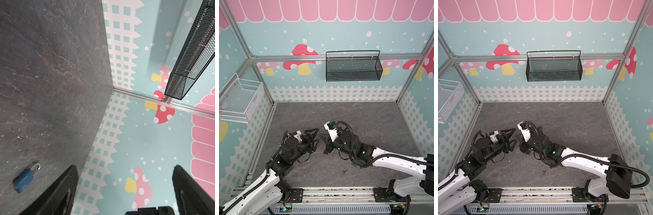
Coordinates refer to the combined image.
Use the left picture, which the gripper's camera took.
required jaw opening for the blue lock at 24,179: 3 cm.
the blue lock at 24,179 depth from viewpoint: 28 cm.
